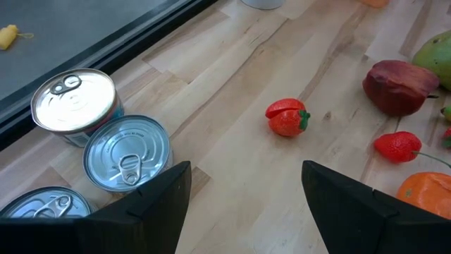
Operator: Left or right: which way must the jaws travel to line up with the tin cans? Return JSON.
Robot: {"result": "left"}
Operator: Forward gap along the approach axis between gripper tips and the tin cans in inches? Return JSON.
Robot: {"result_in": 4.4}
